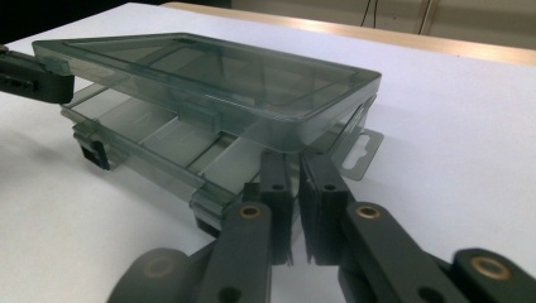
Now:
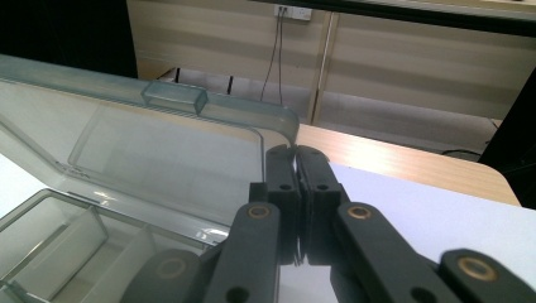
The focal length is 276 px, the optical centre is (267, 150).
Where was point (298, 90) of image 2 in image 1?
hidden
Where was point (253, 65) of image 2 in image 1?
[345, 19]
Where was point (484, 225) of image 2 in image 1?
out of view
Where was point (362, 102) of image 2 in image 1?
hidden
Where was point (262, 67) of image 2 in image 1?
[355, 21]
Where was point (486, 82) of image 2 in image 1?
out of view
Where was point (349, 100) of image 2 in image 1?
hidden
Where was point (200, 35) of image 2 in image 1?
out of view
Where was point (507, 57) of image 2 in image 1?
out of view
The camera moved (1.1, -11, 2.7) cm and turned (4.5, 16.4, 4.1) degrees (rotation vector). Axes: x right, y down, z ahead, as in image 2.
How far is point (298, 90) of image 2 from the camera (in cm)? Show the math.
In image 1: hidden, so can't triangulate
Estimated depth ≈ 149.9 cm
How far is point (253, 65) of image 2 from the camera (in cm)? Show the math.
In image 1: (345, 19)
Lens distortion: small
With the camera's turn undone = (345, 19) rotated by (-4.5, -16.4, -4.1) degrees = (255, 46)
Parallax in y = 46 - 65 = -19 px
Pixels from centre = 46 - 150 = -104 px
Depth = (focal length × move down - pixels from centre × move ahead) / parallax = (276 × (-11) - (-104) × 2.7) / (-19) = (-3036 - (-280.8)) / (-19) = -2755.2 / (-19) = 145.0 cm
